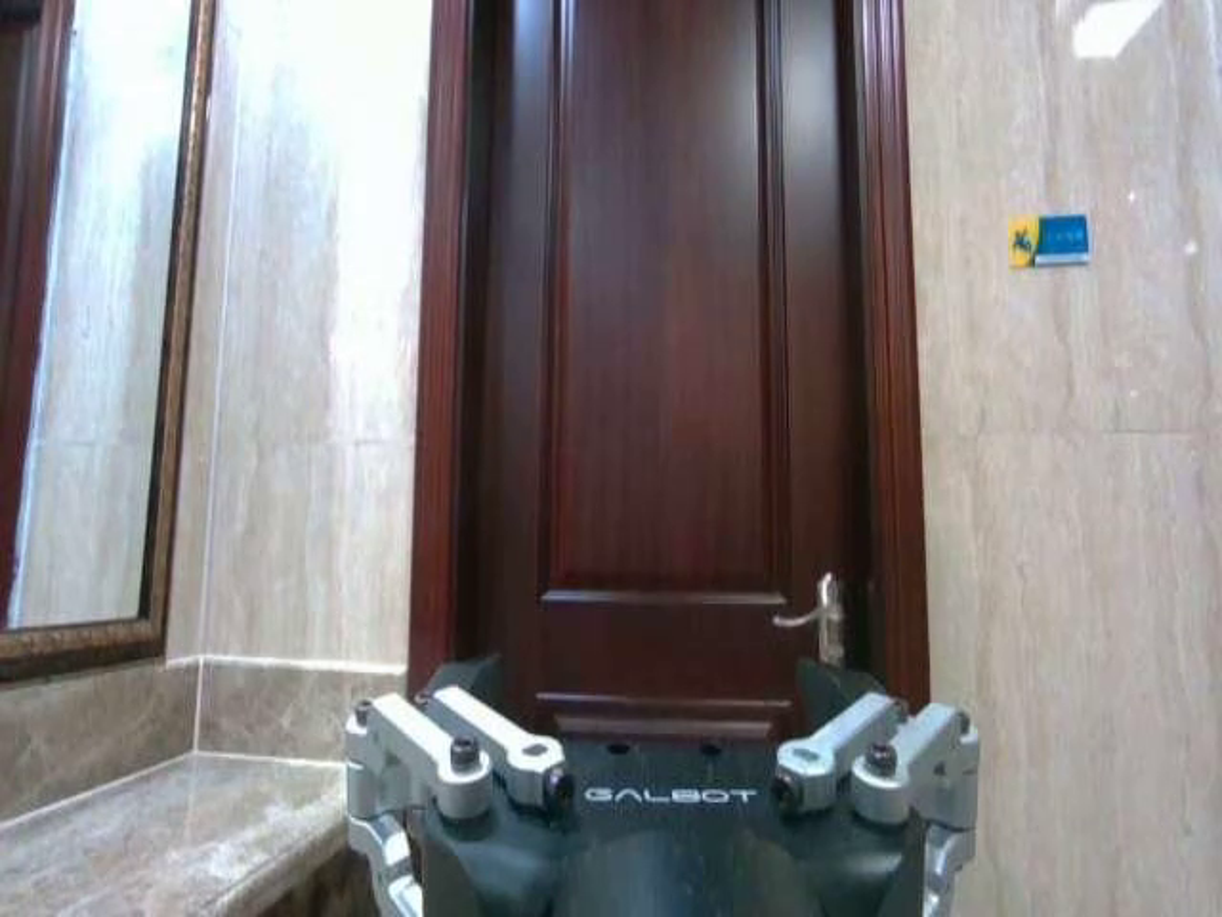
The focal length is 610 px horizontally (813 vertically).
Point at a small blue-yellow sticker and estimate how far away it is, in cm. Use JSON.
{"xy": [1041, 239], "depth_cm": 100.5}
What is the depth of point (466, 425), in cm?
107.5
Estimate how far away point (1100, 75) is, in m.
1.027
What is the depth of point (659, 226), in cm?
116.5
